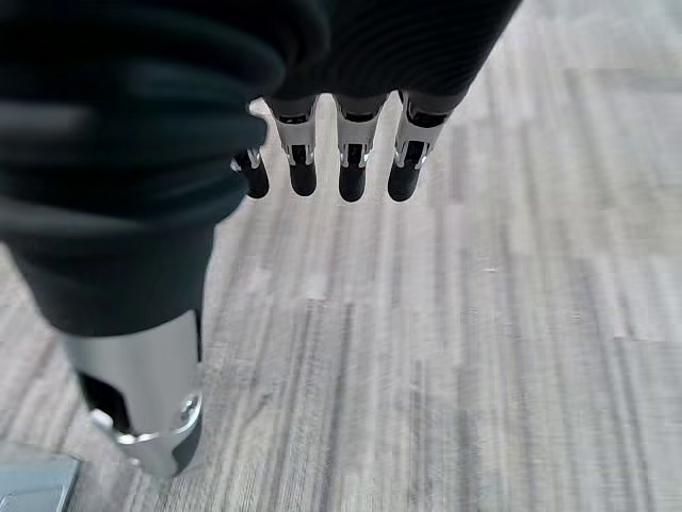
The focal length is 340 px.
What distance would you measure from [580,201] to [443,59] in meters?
0.722

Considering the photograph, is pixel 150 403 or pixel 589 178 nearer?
pixel 150 403

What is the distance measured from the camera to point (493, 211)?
2.053ft

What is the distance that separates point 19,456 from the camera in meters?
0.495

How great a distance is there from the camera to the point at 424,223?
24.66 inches

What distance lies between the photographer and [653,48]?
0.776 metres

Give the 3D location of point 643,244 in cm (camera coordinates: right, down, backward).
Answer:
(54.7, -4.8, -57.1)

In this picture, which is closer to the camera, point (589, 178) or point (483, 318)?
point (483, 318)

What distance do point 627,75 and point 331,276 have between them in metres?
0.826

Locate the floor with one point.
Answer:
(481, 351)

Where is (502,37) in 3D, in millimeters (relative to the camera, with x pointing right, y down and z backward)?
(446, -588, -837)

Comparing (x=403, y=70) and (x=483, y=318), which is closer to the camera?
(x=403, y=70)

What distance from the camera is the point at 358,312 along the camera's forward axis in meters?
0.560

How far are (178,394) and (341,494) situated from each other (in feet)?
1.534

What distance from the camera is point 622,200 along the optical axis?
2.012 feet

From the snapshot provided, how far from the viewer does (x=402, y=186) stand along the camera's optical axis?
17.8cm

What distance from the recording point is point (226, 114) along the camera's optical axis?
54mm

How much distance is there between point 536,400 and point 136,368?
0.564m
